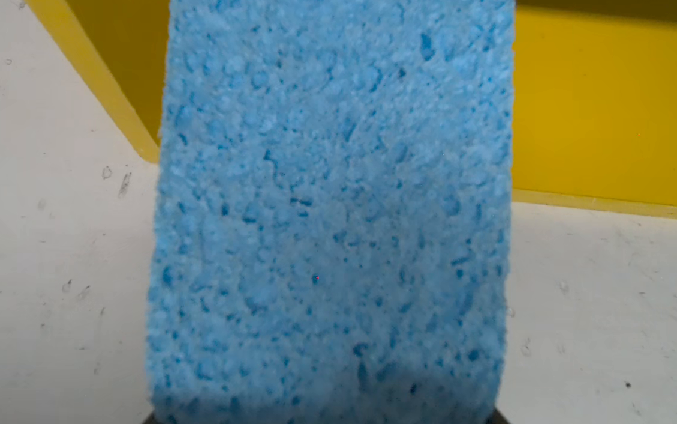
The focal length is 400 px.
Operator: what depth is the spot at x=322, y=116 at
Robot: 8.1 centimetres.
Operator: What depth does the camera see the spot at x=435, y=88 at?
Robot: 8.4 centimetres.
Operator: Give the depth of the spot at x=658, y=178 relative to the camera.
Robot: 19.0 centimetres.
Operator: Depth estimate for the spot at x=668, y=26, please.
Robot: 21.7 centimetres.
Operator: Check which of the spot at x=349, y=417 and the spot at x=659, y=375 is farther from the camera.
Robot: The spot at x=659, y=375.
